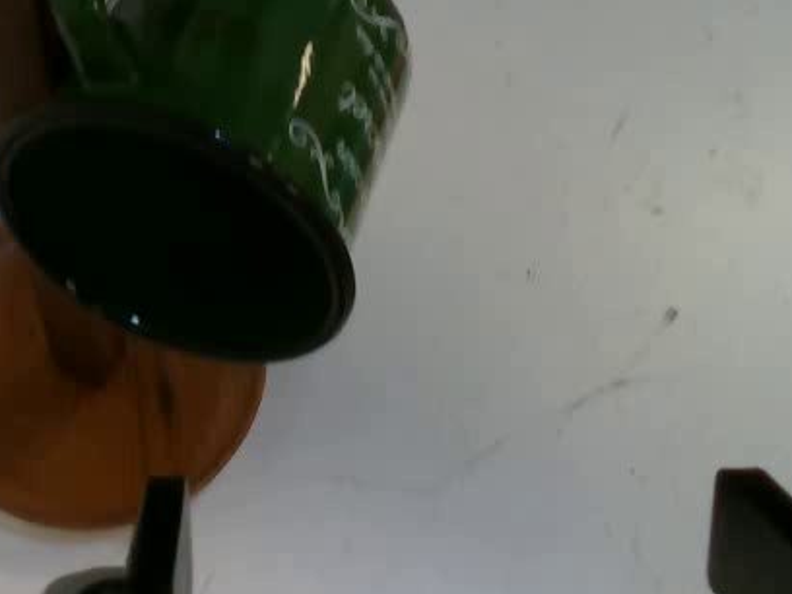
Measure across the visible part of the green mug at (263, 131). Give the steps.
Physical size ≈ 7.4 cm
Edges: (73, 79), (380, 164)
Size in the image = √((380 − 73)² + (164 − 79)²) = 319 px
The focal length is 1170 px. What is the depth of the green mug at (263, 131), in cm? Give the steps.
Distance from the camera = focal length × physical size / size in the image = 1170 × 7.4 / 319 = 27.1 cm
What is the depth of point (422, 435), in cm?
49.2
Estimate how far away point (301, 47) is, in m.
0.26
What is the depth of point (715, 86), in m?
0.56
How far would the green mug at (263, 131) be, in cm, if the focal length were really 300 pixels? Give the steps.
Distance from the camera = focal length × physical size / size in the image = 300 × 7.4 / 319 = 7.0 cm
